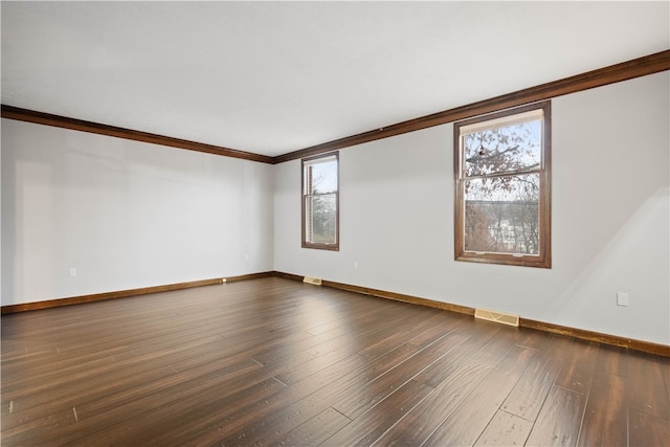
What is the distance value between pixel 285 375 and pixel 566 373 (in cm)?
213

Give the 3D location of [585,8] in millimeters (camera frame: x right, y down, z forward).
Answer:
(1716, -1469, 2123)

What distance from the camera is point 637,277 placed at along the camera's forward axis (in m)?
2.82

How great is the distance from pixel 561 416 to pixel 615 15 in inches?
106

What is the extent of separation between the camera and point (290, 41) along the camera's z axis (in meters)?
2.47

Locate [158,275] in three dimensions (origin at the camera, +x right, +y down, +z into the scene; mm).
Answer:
(-2968, 881, 5219)

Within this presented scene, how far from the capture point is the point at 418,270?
4418mm

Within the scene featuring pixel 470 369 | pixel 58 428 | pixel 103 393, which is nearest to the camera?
pixel 58 428

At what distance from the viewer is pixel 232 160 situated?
6184 millimetres

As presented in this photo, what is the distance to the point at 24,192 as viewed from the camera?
4.05m

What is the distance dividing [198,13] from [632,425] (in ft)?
12.2

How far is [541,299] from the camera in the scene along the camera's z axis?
3338 millimetres

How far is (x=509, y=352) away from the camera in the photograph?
274 centimetres

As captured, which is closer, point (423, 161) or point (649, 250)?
point (649, 250)

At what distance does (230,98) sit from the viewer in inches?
143

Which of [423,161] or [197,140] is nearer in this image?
[423,161]

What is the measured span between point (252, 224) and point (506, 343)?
16.5ft

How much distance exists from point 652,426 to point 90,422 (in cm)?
316

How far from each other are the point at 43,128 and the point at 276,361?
455 centimetres

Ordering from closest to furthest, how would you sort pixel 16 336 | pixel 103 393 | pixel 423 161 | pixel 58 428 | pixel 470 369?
pixel 58 428 → pixel 103 393 → pixel 470 369 → pixel 16 336 → pixel 423 161

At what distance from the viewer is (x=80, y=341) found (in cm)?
296

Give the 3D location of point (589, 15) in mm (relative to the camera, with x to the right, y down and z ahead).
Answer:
(1796, -1468, 2186)

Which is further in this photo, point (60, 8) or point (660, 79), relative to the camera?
point (660, 79)
